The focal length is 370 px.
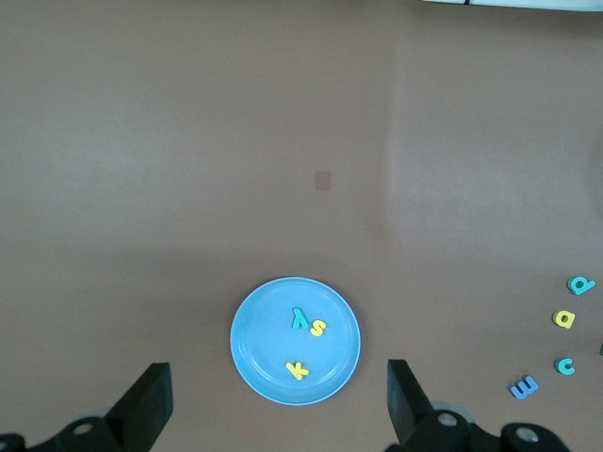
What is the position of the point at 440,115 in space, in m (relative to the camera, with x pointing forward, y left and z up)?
(0.545, -0.204, 0.172)

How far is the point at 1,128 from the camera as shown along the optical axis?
0.59 metres

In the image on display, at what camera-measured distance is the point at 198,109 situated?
0.57 meters

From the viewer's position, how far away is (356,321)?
544 mm

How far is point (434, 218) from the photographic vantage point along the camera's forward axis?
554mm

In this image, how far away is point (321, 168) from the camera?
1.835ft

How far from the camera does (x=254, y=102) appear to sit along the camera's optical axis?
22.05 inches

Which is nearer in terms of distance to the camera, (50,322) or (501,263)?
(501,263)

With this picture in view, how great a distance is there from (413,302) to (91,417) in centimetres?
51.1

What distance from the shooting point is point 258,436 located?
58.5cm

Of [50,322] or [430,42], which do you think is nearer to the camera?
[430,42]

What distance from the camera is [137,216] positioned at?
1.903 ft

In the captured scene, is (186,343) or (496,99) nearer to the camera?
(496,99)

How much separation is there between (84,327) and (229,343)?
24.3 centimetres

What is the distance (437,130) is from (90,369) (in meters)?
0.67

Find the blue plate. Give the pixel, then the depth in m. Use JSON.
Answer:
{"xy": [254, 363], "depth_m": 0.570}

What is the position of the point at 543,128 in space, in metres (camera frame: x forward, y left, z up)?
(0.537, -0.355, 0.151)

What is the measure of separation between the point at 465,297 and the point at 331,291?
0.21 m
